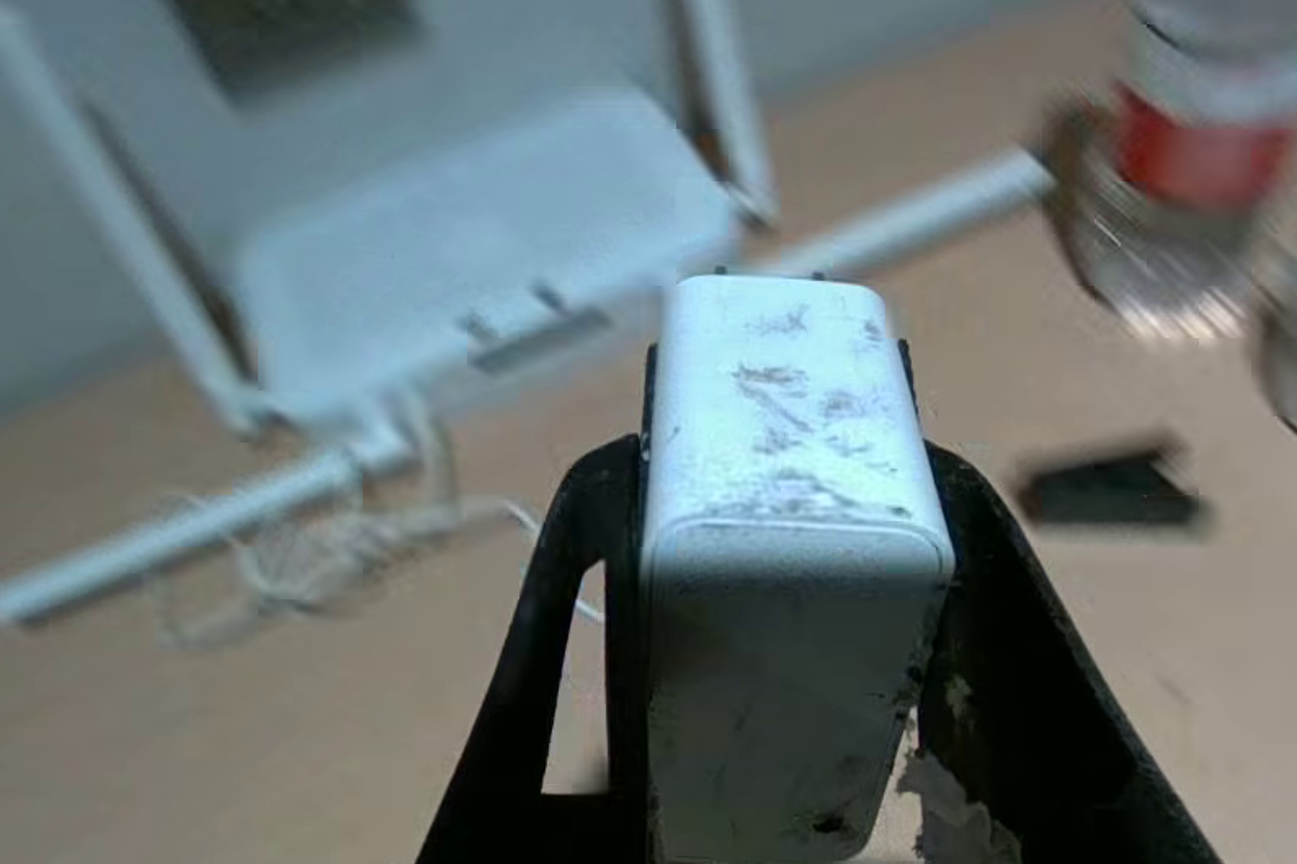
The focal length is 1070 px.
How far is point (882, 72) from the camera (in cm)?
53.2
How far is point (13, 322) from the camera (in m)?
0.468
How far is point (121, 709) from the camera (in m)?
0.403
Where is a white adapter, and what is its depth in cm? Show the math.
Pixel: (796, 546)
Edges: (641, 564), (947, 581)
Size in pixels = √((947 - 641)² + (581 - 564)²) = 306 px
Real size ≈ 2.8 cm
Distance = focal length × real size / size in pixels = 1070 × 2.8 / 306 = 9.8 cm
